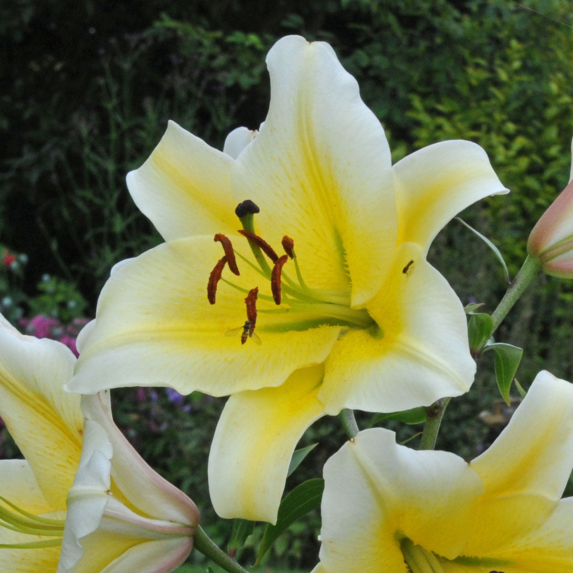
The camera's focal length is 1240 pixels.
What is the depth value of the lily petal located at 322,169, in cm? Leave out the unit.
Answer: 58.2
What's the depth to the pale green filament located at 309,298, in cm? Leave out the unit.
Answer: 59.8
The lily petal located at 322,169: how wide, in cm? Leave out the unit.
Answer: 7.3
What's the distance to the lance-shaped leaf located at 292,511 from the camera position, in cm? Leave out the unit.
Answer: 62.5
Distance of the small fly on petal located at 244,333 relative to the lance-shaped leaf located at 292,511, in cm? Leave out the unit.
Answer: 11.0
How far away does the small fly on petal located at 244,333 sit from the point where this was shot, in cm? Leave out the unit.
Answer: 56.7
